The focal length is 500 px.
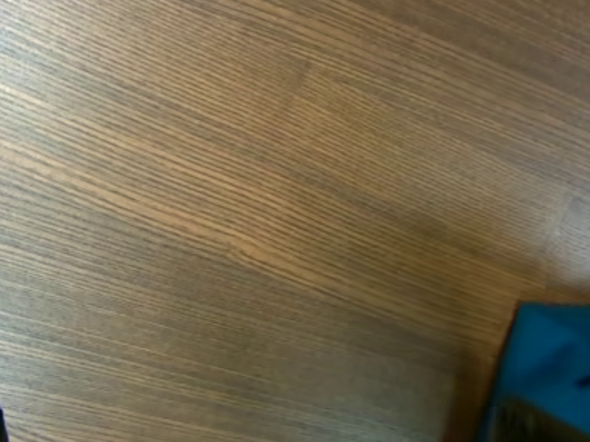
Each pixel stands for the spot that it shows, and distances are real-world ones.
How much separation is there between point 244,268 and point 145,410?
91 millimetres

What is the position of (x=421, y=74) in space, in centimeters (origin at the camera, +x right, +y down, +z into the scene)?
(6.0, -7.0, 25.0)

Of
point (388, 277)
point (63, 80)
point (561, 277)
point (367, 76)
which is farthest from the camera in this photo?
point (561, 277)

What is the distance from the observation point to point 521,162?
0.271 meters

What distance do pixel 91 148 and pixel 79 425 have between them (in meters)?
0.141

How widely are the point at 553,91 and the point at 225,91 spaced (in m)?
0.167

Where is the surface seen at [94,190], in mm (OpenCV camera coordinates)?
(-92, -14, 224)

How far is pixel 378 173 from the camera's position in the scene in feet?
0.834

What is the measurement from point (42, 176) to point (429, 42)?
0.627 ft

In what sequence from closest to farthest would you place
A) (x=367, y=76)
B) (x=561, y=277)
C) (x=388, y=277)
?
(x=367, y=76)
(x=388, y=277)
(x=561, y=277)

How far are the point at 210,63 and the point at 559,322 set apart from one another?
23.6 centimetres

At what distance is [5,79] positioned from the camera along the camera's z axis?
0.679 feet

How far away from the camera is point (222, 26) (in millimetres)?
224

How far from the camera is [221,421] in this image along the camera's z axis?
261 millimetres

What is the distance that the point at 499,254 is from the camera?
10.99 inches

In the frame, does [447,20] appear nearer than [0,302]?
No

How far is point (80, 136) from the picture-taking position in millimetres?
219

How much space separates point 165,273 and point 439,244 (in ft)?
0.467

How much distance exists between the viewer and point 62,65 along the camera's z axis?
0.212 m

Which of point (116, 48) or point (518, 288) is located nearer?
point (116, 48)

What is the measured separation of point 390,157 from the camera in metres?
0.254

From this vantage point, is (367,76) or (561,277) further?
(561,277)

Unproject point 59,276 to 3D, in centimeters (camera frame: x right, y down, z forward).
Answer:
(-11.2, 2.6, 22.8)
